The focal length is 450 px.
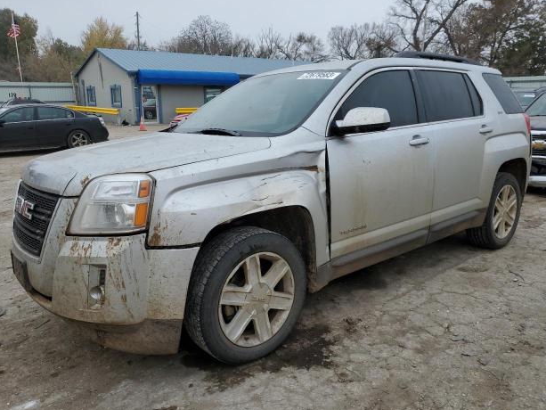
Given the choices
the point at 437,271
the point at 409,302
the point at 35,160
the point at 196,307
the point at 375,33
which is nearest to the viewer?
the point at 196,307

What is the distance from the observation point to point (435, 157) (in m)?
3.64

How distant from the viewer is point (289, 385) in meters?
2.48

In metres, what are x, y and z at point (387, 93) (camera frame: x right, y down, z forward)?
(0.87, -0.85, 3.46)

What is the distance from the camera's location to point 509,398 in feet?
7.73

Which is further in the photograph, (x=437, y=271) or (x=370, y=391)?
(x=437, y=271)

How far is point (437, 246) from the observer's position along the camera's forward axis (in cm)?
484

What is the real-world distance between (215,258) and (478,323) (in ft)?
6.48

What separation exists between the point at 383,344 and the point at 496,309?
107 cm

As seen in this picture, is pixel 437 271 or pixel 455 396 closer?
pixel 455 396

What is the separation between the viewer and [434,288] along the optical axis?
148 inches

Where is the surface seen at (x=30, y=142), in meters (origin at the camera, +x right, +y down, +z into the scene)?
(-6.86, -1.78, 12.73)

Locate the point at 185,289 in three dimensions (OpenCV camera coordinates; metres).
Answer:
(-0.45, 0.43, 2.30)

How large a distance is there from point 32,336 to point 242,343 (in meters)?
1.55

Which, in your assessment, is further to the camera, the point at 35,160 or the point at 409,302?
the point at 409,302

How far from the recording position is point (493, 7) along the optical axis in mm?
38398

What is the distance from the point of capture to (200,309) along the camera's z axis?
7.75 ft

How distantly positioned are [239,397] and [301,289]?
75cm

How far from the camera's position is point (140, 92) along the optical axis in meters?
27.6

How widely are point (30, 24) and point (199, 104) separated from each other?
4679 centimetres

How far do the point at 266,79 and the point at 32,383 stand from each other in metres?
2.74

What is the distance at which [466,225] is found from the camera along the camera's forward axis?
415 cm

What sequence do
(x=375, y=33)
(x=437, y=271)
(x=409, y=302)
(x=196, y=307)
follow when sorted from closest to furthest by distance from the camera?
1. (x=196, y=307)
2. (x=409, y=302)
3. (x=437, y=271)
4. (x=375, y=33)
